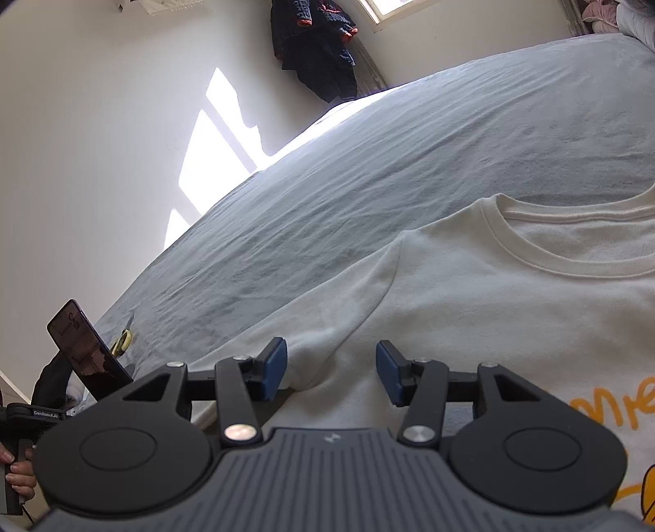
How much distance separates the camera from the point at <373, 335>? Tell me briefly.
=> From the viewpoint of this photo, the point at <373, 335> is 16.6 centimetres away.
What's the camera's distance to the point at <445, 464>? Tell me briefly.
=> The point at <445, 464> lies at roughly 4.6 centimetres from the camera.
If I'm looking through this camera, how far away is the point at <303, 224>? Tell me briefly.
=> From the viewpoint of this photo, the point at <303, 224> is 40.4 centimetres away.
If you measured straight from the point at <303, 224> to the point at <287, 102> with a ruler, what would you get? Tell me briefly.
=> The 3D distance between the point at <303, 224> and the point at <287, 102> comes to 208.3 centimetres.
